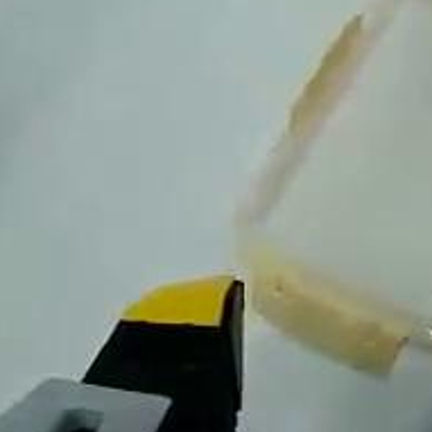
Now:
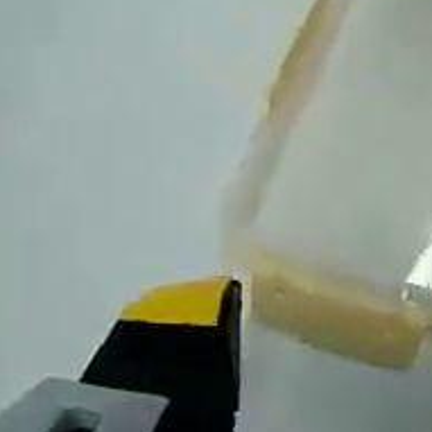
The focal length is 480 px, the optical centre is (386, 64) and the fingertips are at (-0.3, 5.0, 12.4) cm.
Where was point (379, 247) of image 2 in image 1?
[378, 258]
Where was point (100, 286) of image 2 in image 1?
[119, 273]
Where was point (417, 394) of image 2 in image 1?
[412, 398]
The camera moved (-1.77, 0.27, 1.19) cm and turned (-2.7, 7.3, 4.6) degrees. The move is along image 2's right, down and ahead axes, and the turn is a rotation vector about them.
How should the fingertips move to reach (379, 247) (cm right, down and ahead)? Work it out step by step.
Same point in image 1: (378, 258)
Lens distortion: large, but it mostly cancels out here
Without the rotation = (378, 258) rotated by (2.7, -7.3, -4.6) degrees = (332, 236)
Disparity in x = 332 - 379 = -47 px
Pixels from centre = 332 - 386 = -54 px
Depth = (focal length * move right - pixels from centre * move ahead) / disparity = (480 * (-1.77) - (-54) * 1.19) / (-47) = (-849.6 - (-64.26)) / (-47) = -785.34 / (-47) = 16.7 cm
Right of the camera ≈ -0.2 cm
Down from the camera ≈ 6.7 cm
Offset = (right, down, depth) - fingertips = (-0.2, 6.7, 16.7) - (-0.3, 5.0, 12.4) = (0.1, 1.7, 4.3) cm
Would closing now pinch that exact spot? no
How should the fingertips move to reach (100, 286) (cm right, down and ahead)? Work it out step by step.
Same point in image 1: (119, 273)
Lens distortion: too large to triangulate
Estimated depth ≈ 15.8 cm
Right of the camera ≈ -11.9 cm
Down from the camera ≈ 9.2 cm
Offset = (right, down, depth) - fingertips = (-11.9, 9.2, 15.8) - (-0.3, 5.0, 12.4) = (-11.6, 4.2, 3.4) cm
Would closing now pinch that exact spot? no
